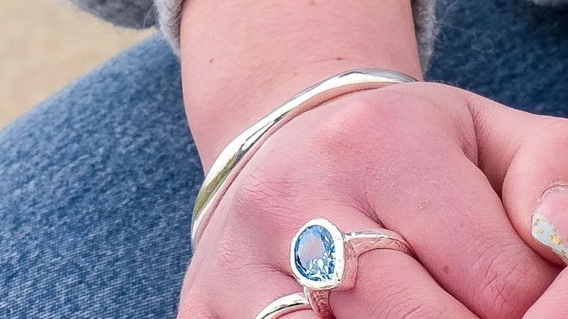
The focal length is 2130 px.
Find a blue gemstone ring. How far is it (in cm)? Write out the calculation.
Location: (334, 257)
Edge pixels: (295, 277), (396, 233)
Size in pixels = sqrt((396 - 295)^2 + (277 - 233)^2) = 110 px
True size: about 2.2 cm
Depth = focal length * true size / size in pixels = 2130 * 2.2 / 110 = 42.6 cm
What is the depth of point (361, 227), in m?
0.434
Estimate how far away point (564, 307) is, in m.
0.410
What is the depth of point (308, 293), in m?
0.437
